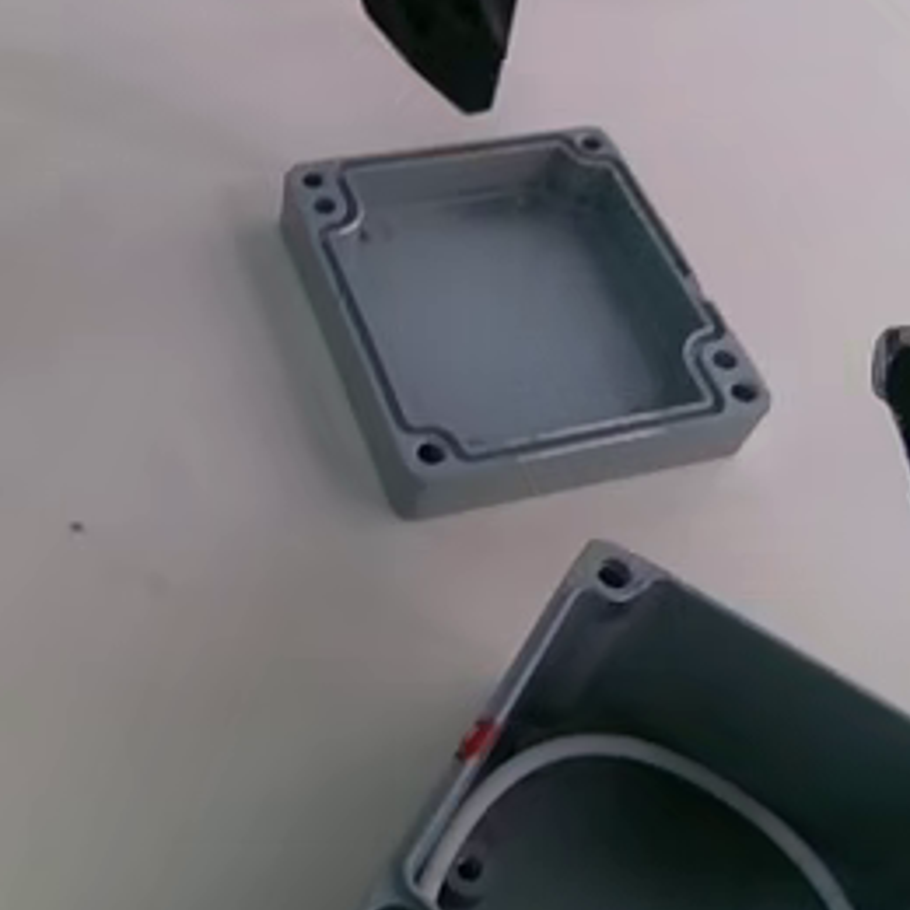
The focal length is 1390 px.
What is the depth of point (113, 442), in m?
0.248
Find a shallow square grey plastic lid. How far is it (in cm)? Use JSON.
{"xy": [530, 341], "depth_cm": 26.6}
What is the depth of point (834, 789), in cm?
19.9
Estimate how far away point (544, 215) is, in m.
0.287
